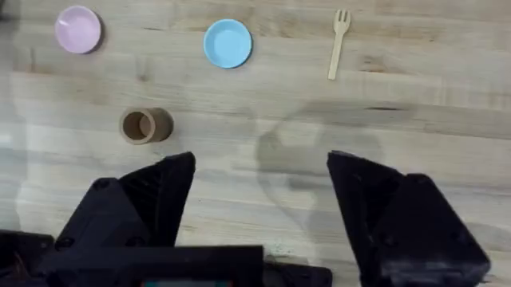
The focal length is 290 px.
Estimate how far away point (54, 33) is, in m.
0.505
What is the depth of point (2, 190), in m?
0.526
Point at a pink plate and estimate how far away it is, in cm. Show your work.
Pixel: (77, 24)
Edges: (55, 29), (101, 29)
Size in pixels = 101 − 55 = 46 px
Actual size ≈ 7.9 cm
Depth = focal length × actual size / size in pixels = 290 × 7.9 / 46 = 49.8 cm
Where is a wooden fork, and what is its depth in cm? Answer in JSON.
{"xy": [343, 15], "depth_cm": 47.0}
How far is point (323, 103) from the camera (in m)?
0.482
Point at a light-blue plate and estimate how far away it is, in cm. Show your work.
Pixel: (227, 38)
Edges: (227, 19), (227, 68)
Size in pixels = 68 − 19 = 49 px
Actual size ≈ 7.8 cm
Depth = focal length × actual size / size in pixels = 290 × 7.8 / 49 = 46.2 cm
